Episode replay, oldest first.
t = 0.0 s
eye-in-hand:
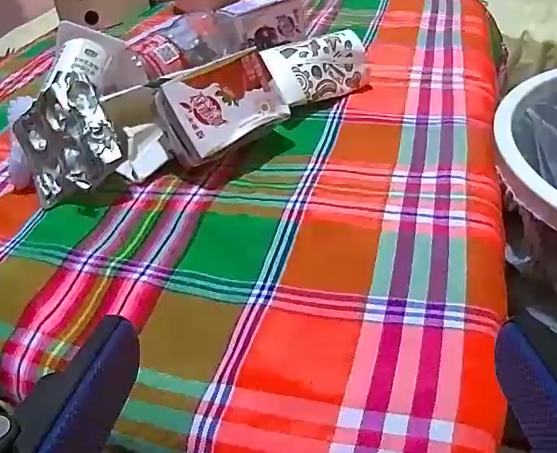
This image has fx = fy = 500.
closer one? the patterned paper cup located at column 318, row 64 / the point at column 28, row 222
point at column 28, row 222
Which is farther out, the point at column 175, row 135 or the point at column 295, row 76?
point at column 295, row 76
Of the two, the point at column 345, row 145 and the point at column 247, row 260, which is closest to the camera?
point at column 247, row 260
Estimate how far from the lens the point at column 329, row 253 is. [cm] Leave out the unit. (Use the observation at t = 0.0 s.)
23.8
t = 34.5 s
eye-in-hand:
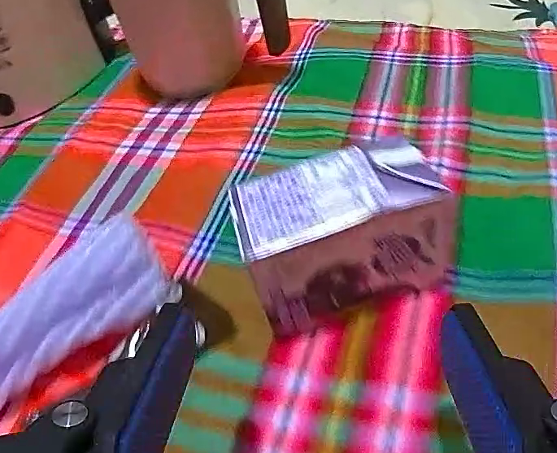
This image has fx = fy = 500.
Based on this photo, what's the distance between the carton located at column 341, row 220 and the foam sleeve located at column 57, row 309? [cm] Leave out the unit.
11.5
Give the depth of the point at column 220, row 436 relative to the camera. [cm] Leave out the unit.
16.8
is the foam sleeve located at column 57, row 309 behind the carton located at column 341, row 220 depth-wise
yes
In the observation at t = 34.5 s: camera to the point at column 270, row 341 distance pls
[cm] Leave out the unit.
19.1
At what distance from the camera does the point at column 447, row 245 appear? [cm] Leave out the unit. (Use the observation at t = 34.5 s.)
17.7
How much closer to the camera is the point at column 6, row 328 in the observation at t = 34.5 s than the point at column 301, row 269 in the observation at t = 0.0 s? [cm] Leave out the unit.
5.5
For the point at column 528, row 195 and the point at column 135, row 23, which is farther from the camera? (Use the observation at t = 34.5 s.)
point at column 135, row 23
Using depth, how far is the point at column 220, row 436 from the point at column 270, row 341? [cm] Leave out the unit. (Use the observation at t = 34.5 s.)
4.2
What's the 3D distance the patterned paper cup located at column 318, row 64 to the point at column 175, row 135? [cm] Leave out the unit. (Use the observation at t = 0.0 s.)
12.1
